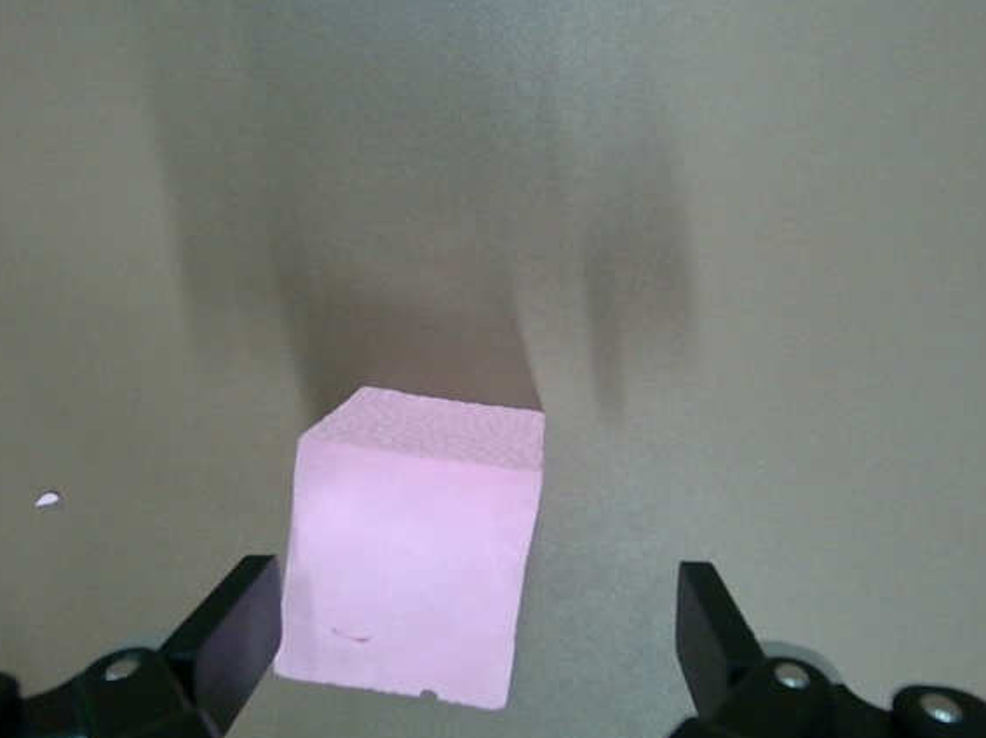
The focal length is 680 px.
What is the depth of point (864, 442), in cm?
21.1
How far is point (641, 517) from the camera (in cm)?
21.8
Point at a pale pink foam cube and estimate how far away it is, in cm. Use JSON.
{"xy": [417, 568], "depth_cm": 16.4}
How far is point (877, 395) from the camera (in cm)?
20.9
